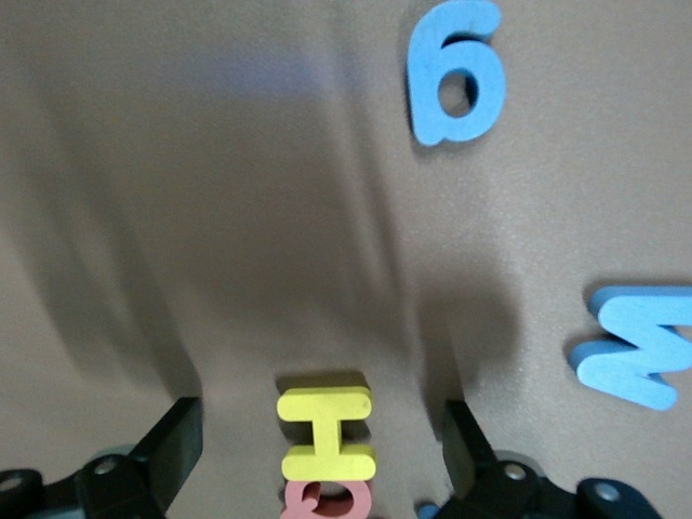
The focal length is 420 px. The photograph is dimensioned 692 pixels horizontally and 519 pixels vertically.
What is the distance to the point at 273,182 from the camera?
0.123m

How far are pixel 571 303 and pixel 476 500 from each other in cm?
6.7

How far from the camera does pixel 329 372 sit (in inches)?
5.58

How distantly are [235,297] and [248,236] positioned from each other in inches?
0.85

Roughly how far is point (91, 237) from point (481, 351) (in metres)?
0.131

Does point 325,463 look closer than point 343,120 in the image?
No

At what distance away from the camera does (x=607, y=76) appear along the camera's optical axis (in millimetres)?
107

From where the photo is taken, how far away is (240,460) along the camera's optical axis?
0.157m

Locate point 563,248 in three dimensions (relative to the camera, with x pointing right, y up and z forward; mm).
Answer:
(63, 5, 122)

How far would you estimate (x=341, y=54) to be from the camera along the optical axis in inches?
4.37

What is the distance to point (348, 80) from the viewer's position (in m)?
0.113

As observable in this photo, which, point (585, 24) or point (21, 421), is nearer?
point (585, 24)

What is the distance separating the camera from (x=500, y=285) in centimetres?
12.7

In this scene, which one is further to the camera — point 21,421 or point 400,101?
point 21,421

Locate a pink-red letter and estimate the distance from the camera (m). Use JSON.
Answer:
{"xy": [330, 501], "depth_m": 0.159}

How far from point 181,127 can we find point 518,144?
0.313 ft

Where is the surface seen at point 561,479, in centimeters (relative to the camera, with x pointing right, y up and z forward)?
(7.6, -7.7, 14.8)

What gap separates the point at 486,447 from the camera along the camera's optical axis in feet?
0.390
